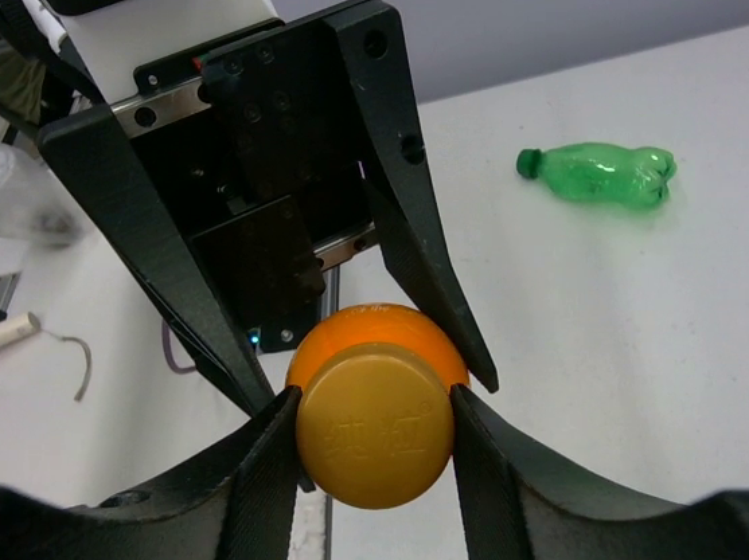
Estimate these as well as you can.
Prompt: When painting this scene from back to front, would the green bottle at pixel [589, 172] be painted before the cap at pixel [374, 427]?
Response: Yes

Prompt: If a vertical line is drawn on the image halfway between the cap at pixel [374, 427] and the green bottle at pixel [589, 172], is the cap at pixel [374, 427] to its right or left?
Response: Left

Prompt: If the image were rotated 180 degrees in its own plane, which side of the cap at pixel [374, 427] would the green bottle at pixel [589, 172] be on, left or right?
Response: Left

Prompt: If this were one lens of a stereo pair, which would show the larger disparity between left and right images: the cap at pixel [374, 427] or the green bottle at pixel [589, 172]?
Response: The cap

